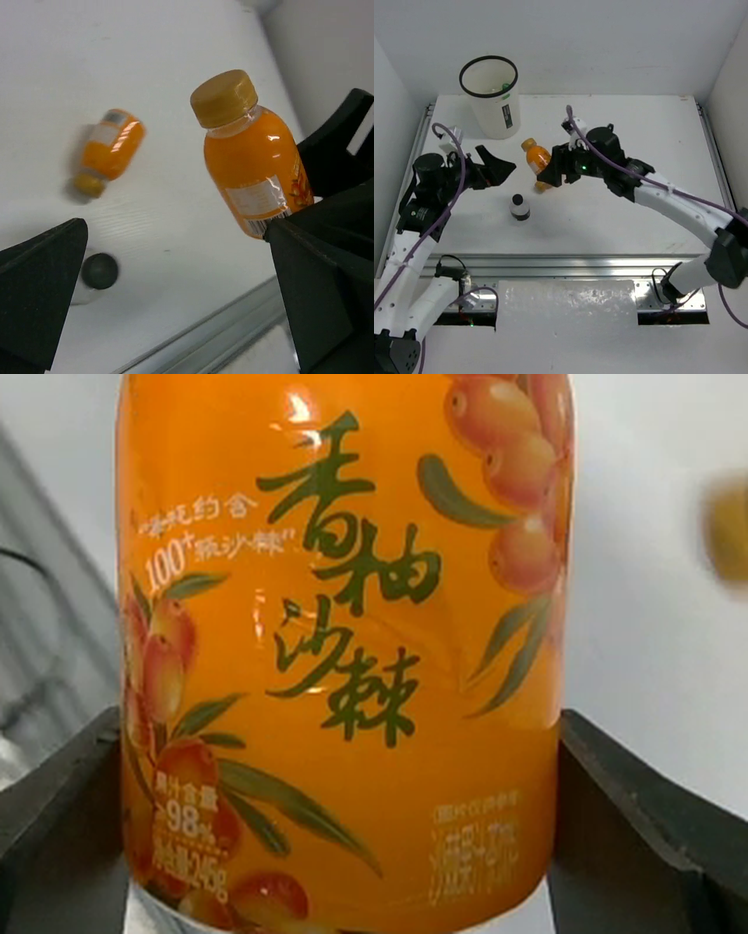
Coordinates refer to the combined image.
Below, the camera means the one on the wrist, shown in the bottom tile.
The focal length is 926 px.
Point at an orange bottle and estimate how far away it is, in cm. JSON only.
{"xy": [352, 558], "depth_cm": 10.7}
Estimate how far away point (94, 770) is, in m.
0.117
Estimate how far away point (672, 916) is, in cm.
8.2
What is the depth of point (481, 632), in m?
0.112
